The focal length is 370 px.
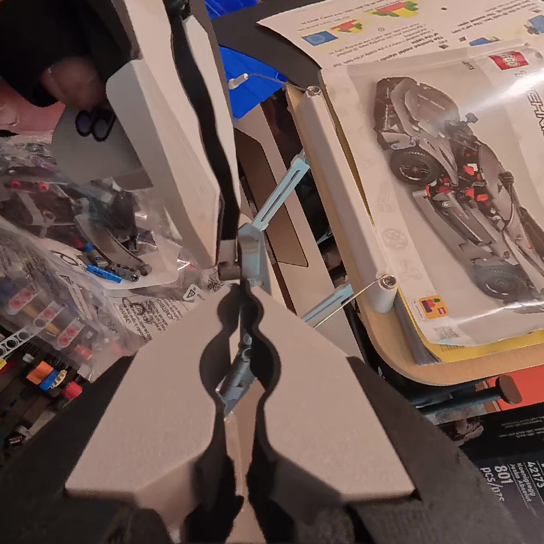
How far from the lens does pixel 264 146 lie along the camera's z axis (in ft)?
2.329

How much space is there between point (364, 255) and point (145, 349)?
0.714 ft

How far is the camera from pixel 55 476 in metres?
0.057

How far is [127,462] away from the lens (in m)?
0.061

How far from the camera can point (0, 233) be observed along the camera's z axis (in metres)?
0.187

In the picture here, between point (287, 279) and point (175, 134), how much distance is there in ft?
1.400

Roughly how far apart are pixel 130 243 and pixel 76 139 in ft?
0.539

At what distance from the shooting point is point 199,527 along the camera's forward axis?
0.795 feet

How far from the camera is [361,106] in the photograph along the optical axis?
34.2 cm

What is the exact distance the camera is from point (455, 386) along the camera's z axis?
114.4 cm

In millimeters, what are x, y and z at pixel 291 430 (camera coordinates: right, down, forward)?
(3, 33, 72)

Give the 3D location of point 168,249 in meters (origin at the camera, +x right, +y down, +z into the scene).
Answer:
(-0.082, -0.015, 0.281)

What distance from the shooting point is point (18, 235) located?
194 mm

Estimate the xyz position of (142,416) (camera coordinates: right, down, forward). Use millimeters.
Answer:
(-28, 31, 72)

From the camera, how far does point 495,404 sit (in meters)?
1.528
